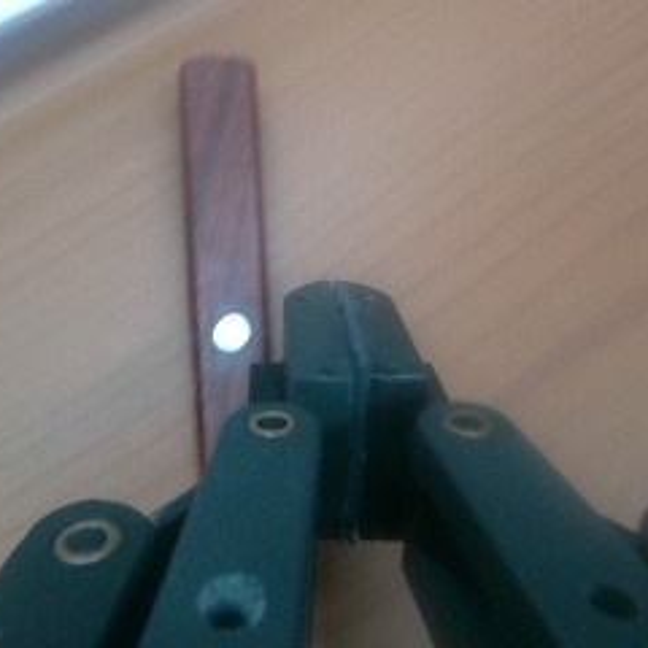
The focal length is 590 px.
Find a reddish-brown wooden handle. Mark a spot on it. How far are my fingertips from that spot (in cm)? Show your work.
Where the fingertips would meet: pixel (325, 334), depth ~ 11.2 cm
Reddish-brown wooden handle: pixel (220, 85), depth ~ 12.9 cm
Ahead = object depth - fingertip depth = 12.9 - 11.2 = 1.7 cm
Right of the fingertips ~ -2.2 cm
Down from the fingertips ~ -5.5 cm
Distance = sqrt(ahead**2 + right**2 + down**2) = sqrt(1.7**2 + (-2.2)**2 + (-5.5)**2) = 6.2 cm
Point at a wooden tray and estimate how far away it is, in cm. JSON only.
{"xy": [557, 166], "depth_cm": 14.2}
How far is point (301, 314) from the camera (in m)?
0.096
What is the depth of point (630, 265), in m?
0.136
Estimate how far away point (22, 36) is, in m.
0.127
